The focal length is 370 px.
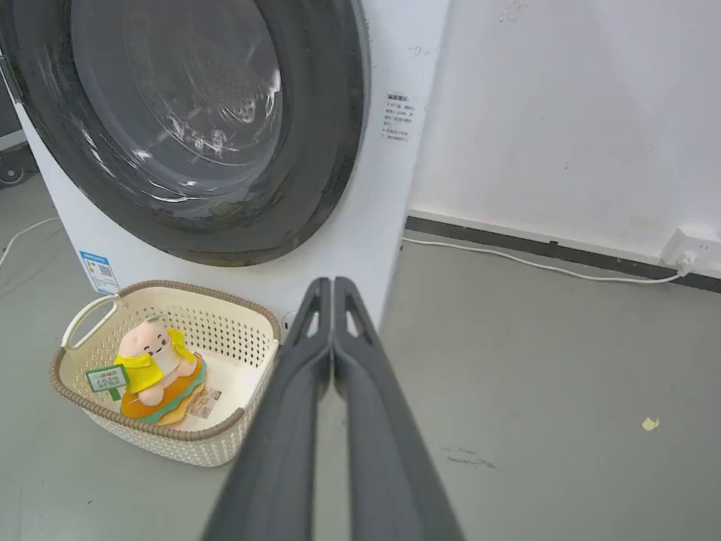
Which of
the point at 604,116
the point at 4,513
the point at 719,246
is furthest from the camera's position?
the point at 719,246

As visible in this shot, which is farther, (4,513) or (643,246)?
(643,246)

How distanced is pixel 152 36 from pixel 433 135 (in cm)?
65.8

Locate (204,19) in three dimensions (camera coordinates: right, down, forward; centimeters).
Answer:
(-18.3, -29.6, 40.9)

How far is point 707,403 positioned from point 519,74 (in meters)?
0.751

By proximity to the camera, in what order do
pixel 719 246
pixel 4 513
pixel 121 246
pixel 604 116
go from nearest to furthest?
1. pixel 4 513
2. pixel 121 246
3. pixel 604 116
4. pixel 719 246

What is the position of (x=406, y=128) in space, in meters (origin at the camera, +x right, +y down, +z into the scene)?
(0.048, -0.152, 0.398)

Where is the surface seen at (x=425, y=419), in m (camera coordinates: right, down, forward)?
(0.110, 0.257, 0.650)

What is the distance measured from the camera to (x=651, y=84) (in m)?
0.775

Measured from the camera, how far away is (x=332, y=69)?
1.110 feet

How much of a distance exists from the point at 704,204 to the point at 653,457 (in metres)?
0.607

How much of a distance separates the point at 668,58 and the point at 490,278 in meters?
0.559

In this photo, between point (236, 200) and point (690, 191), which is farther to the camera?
point (690, 191)

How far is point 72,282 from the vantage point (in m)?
0.794

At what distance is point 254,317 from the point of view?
60.0cm

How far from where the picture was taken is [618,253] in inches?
39.30

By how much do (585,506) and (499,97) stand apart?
0.787 meters

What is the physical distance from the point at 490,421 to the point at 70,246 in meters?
1.066

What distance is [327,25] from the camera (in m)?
0.319

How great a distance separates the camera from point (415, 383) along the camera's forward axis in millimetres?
705

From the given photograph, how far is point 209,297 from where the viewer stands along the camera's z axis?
1.992 feet

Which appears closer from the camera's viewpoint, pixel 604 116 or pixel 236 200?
pixel 236 200

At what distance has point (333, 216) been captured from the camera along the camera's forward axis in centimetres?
48.6
